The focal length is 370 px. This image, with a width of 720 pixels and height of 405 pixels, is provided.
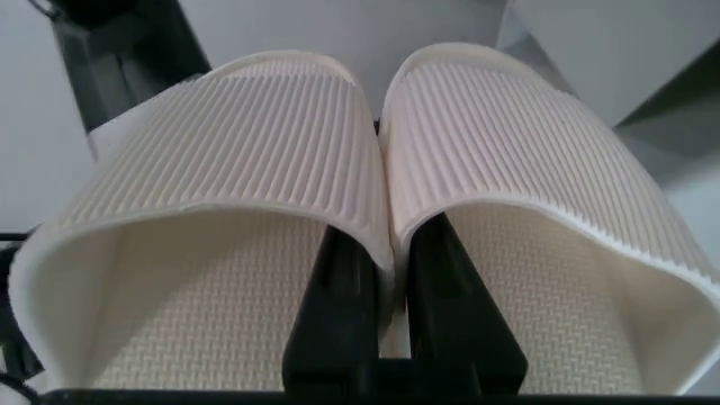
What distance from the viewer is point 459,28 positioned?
84.1cm

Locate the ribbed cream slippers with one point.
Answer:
(225,169)
